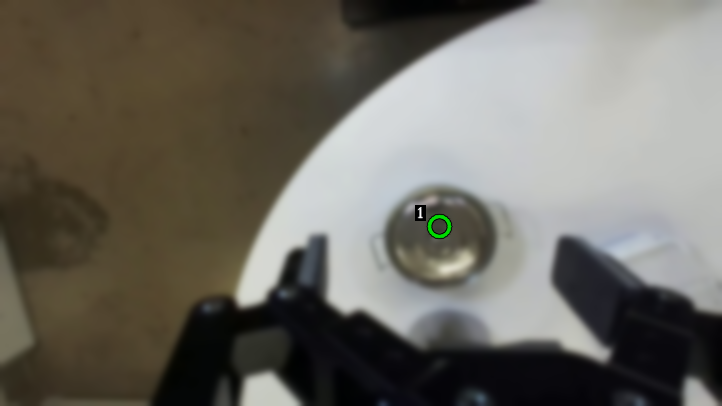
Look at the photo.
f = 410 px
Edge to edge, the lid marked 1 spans 9.2 centimetres.
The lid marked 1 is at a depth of 34.3 centimetres.
